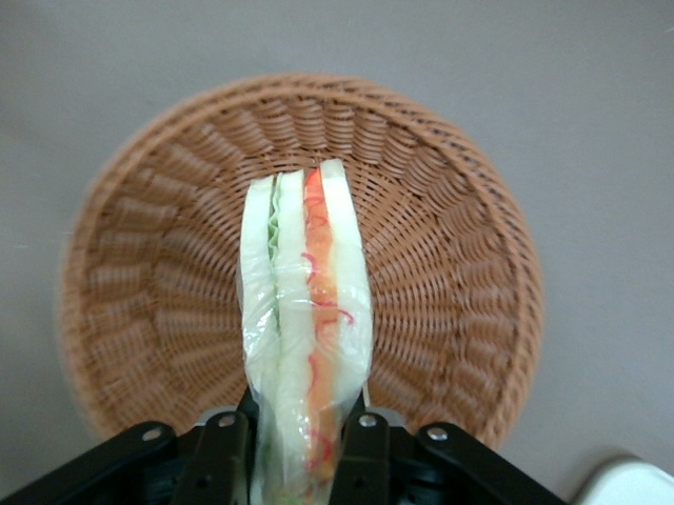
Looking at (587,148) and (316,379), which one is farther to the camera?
(587,148)

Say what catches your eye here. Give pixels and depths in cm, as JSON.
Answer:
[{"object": "sandwich", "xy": [306, 317], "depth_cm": 13.9}, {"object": "reddish-brown woven basket", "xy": [136, 306], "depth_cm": 28.0}]

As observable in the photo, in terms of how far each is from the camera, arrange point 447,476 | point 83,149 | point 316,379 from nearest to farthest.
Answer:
1. point 447,476
2. point 316,379
3. point 83,149

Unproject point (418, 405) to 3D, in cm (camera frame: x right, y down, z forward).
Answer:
(5.7, 10.6, 29.3)

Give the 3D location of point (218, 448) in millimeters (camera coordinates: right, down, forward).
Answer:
(-30, 48, 102)

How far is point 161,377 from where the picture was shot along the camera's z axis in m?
0.288

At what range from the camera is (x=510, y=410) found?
251 mm

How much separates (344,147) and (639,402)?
299 mm

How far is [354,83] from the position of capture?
23.1 cm

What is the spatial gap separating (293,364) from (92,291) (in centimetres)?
18.5

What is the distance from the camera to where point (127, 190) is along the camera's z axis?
24.4cm

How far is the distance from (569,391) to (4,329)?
426mm

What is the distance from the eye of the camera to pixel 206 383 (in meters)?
0.293

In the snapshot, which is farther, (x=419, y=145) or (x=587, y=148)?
(x=587, y=148)

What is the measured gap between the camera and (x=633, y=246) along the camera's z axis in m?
0.301

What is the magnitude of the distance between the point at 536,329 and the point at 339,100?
0.179 m

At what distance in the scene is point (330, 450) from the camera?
123mm

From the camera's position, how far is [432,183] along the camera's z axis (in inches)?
10.39
